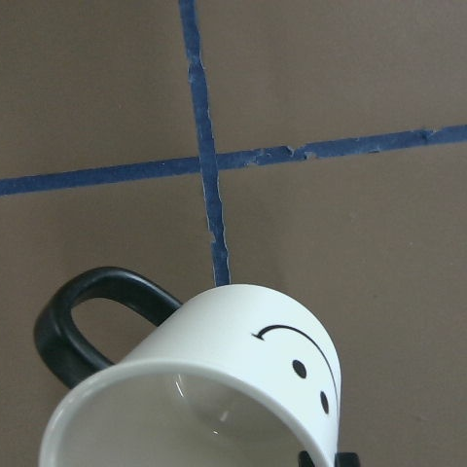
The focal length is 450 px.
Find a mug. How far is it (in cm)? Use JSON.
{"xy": [228, 380], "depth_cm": 12.4}
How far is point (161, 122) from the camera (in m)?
0.267
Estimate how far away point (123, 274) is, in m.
0.206
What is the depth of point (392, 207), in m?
0.264
